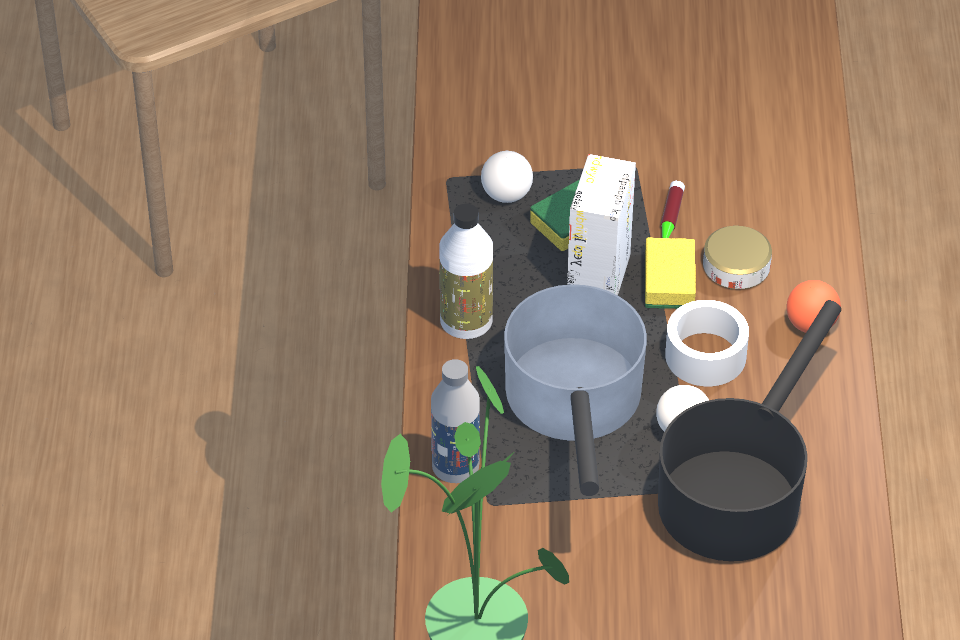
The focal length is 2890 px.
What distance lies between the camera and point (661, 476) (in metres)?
3.33

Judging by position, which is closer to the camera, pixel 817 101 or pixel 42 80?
pixel 817 101

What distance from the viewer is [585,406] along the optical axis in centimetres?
336.5

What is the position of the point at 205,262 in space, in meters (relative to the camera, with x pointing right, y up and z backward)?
(-0.430, 0.090, -4.525)

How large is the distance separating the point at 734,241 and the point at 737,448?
1.052 ft

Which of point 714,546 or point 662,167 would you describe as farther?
point 662,167

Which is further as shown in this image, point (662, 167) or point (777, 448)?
point (662, 167)

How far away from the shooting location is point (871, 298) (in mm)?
4477

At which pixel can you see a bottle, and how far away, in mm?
[466, 276], 3486 mm

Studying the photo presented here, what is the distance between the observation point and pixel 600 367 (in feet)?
11.59

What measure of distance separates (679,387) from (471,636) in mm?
465

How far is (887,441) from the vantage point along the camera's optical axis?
168.61 inches

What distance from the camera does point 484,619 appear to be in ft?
10.35

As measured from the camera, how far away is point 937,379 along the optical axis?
14.321 ft

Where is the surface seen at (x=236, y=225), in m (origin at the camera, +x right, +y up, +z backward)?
(-0.386, 0.150, -4.580)

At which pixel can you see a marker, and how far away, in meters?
(672,208), 3.697 meters

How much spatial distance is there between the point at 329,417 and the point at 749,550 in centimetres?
112.8

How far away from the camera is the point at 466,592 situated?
318.0 centimetres

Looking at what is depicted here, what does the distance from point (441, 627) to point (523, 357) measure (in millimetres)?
499
